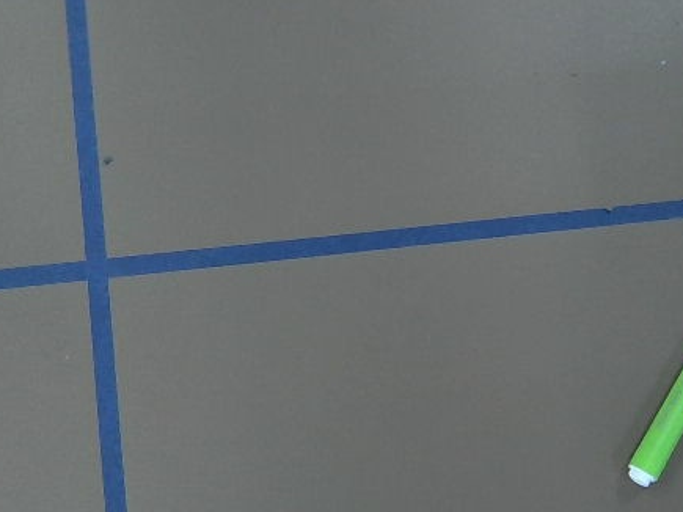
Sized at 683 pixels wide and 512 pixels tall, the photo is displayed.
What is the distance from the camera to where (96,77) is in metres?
0.398

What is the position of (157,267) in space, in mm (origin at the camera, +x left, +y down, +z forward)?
(94, 6, 384)

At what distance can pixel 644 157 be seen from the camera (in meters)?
0.392

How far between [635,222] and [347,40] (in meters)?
0.185

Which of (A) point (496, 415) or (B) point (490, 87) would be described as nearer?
(A) point (496, 415)

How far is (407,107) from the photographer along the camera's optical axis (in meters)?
0.395

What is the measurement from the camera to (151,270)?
0.384m

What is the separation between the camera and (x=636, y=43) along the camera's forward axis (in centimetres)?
40.0

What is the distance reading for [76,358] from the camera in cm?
37.8

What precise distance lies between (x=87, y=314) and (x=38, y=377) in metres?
0.039

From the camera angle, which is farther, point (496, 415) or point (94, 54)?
point (94, 54)

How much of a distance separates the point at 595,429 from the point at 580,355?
0.040m

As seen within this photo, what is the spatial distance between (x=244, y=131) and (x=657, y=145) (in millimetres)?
225

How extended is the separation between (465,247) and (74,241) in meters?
0.202

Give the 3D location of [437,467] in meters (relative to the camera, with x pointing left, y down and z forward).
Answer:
(-0.049, 0.109, 0.369)

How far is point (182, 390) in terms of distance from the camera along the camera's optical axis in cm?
37.5

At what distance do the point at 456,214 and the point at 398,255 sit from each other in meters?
0.038

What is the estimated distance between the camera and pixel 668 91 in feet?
1.301

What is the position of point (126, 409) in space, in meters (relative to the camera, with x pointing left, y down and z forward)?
(0.108, 0.077, 0.374)

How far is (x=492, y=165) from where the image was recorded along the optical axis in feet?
1.282

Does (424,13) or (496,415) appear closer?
(496,415)
